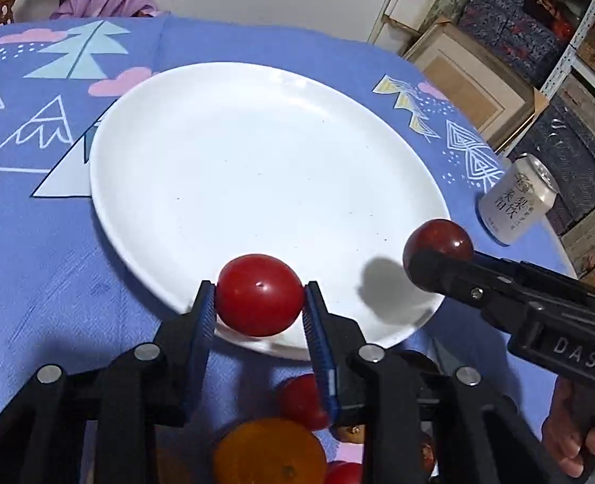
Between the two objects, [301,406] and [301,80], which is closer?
[301,406]

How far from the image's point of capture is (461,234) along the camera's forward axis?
0.158m

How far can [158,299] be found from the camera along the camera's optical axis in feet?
0.522

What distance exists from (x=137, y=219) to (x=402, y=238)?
0.186 metres

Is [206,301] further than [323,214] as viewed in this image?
No

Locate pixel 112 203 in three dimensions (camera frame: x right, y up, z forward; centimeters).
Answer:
(-9.2, 1.8, 14.4)

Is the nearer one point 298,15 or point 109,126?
point 109,126

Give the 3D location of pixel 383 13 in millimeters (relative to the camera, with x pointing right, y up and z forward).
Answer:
(418, 990, 1161)

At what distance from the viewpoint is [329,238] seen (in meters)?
0.221

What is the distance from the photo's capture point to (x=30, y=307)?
0.411 ft

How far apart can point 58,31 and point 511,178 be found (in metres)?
0.537

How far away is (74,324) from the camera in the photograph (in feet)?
0.436

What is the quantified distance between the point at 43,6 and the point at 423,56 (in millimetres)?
1546

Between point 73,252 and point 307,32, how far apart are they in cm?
47.2

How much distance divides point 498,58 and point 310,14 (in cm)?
79.6

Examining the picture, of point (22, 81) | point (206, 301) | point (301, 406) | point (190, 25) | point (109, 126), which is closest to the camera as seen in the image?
point (206, 301)

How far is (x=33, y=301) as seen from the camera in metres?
0.128

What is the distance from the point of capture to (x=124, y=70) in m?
0.245

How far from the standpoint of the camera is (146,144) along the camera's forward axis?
197 millimetres

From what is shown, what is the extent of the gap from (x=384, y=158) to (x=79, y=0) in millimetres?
875

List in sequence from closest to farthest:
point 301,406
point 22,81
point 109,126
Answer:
point 301,406 < point 109,126 < point 22,81

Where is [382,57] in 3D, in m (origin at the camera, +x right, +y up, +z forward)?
(0.156, 0.311, 0.489)

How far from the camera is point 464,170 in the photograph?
0.378 m
